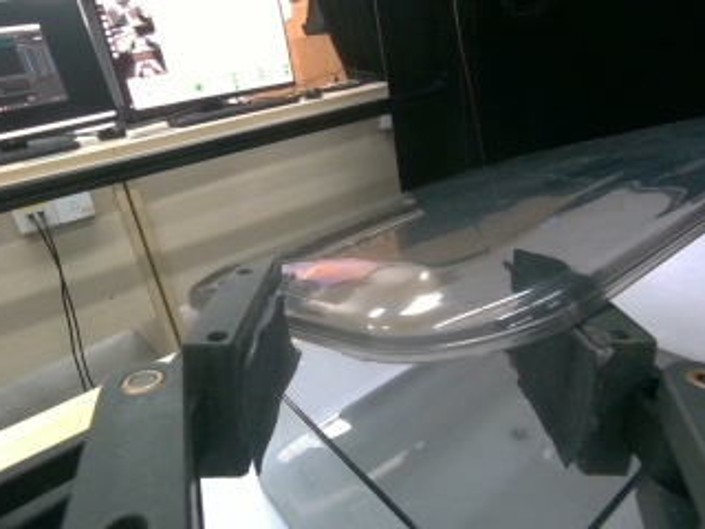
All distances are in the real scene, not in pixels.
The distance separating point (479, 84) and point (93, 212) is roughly 1.1 m.
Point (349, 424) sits 0.3 m from the camera.
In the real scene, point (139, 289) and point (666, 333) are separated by 1.3 m, point to point.
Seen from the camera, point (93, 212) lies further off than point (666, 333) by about 0.9 m.
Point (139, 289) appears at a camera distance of 1.4 m.
